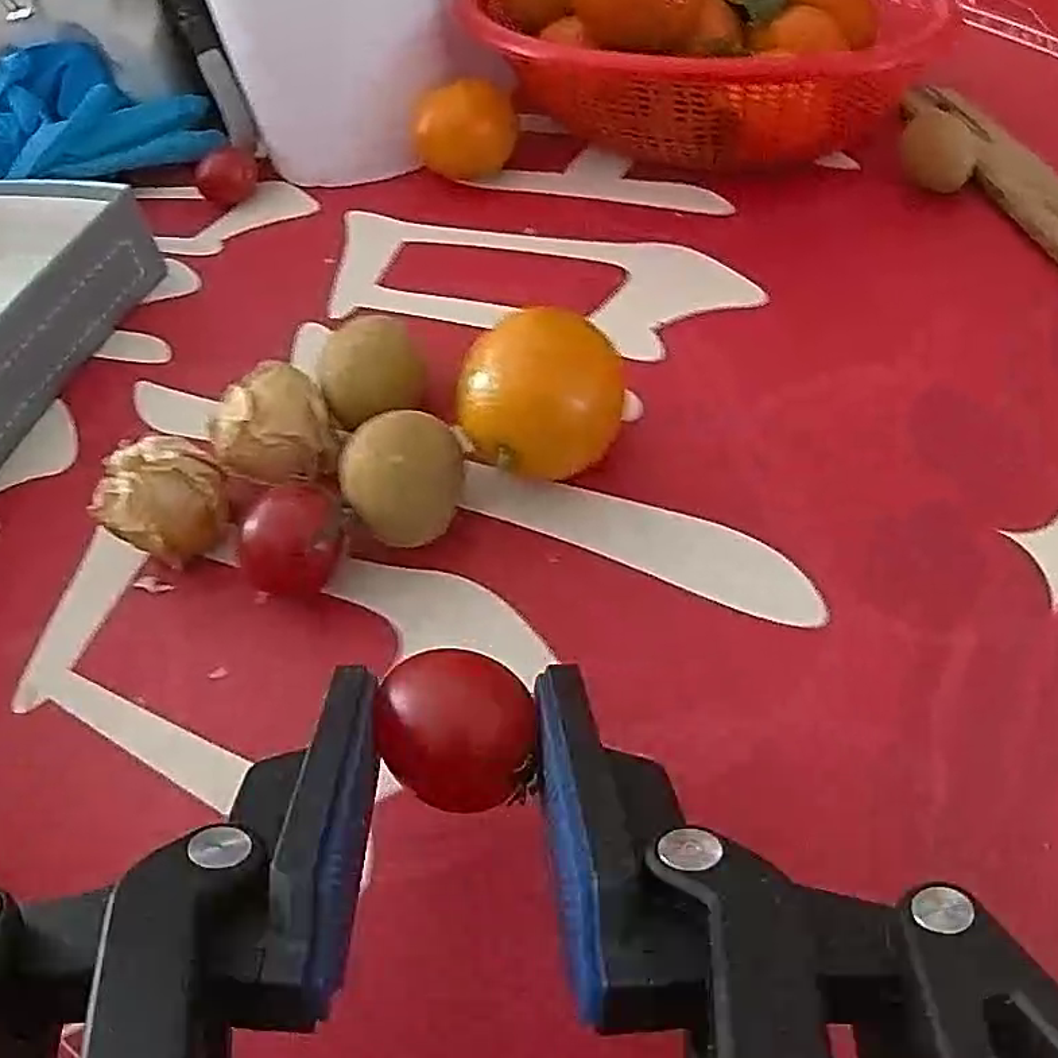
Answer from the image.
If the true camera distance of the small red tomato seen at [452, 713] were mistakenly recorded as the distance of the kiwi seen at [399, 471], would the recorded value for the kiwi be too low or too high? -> Too low.
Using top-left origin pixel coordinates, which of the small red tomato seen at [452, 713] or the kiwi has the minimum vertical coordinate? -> The kiwi.
